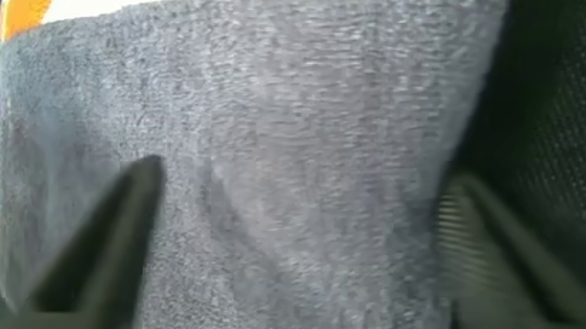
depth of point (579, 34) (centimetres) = 12
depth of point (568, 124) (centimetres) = 13
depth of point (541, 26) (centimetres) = 13
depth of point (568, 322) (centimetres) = 8
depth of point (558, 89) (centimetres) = 13
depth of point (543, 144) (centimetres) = 13
